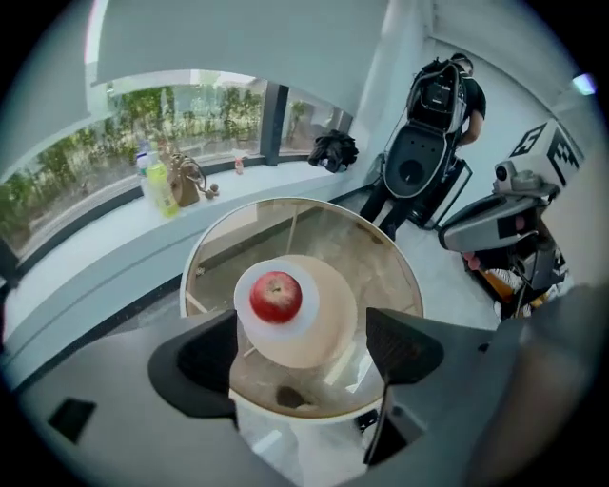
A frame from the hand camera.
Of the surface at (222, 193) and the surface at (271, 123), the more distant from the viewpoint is the surface at (271, 123).
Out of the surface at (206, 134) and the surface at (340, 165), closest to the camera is the surface at (206, 134).
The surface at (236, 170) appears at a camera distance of 724 mm.
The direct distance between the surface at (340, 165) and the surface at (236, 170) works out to 800 mm.
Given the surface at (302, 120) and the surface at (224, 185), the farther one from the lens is the surface at (302, 120).
